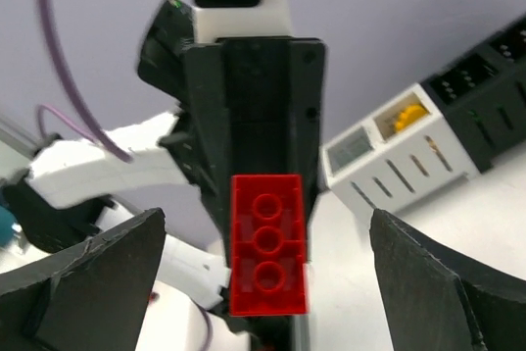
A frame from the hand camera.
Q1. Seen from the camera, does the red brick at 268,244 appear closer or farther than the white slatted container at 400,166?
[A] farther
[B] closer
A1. B

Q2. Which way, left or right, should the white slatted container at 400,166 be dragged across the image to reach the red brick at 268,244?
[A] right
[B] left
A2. B

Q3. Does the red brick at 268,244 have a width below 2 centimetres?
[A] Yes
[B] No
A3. B

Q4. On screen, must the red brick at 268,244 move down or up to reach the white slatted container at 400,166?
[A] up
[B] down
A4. A

